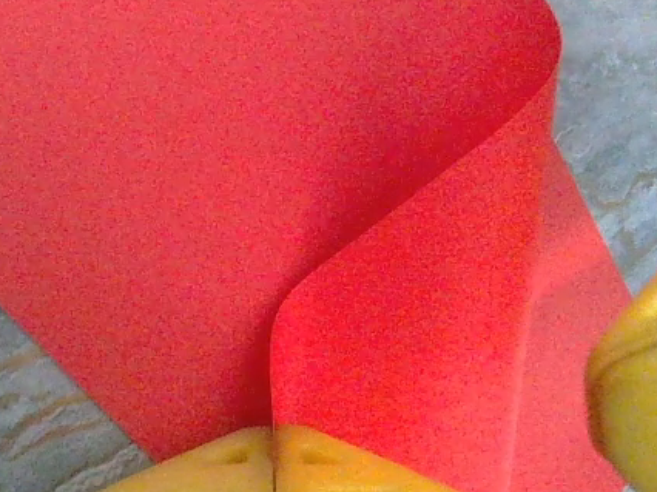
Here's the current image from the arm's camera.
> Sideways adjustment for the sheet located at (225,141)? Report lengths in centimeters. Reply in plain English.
I'd say 0.7 centimeters to the left.
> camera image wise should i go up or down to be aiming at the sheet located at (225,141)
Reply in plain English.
Head up to aim at the sheet located at (225,141).
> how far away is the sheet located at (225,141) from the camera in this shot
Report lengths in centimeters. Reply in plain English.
Maybe 9.0 centimeters.
